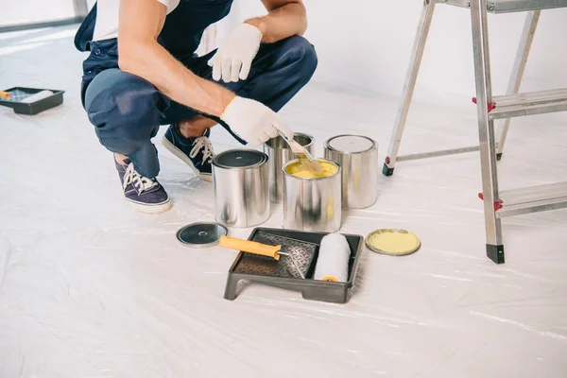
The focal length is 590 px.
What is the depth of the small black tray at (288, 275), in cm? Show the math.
Edge pixels: (229, 267), (357, 271)
Real span ≈ 32.0 cm
Span in pixels = √((357 − 229)² + (271 − 267)²) = 128 px
Distance from the camera = focal length × real span ÷ span in pixels = 590 × 32.0 ÷ 128 = 147.5 cm
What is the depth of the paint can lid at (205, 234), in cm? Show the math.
Edge pixels: (175, 234), (227, 234)
Real span ≈ 16.2 cm
Span in pixels = 227 − 175 = 52 px
Distance from the camera = focal length × real span ÷ span in pixels = 590 × 16.2 ÷ 52 = 183.8 cm
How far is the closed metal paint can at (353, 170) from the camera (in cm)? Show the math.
Edge pixels: (350, 134), (350, 208)
Real span ≈ 24.5 cm
Span in pixels = 208 − 134 = 74 px
Distance from the camera = focal length × real span ÷ span in pixels = 590 × 24.5 ÷ 74 = 195.3 cm
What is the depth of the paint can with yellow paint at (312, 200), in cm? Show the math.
Edge pixels: (318, 158), (318, 232)
Real span ≈ 22.0 cm
Span in pixels = 232 − 158 = 74 px
Distance from the camera = focal length × real span ÷ span in pixels = 590 × 22.0 ÷ 74 = 175.4 cm
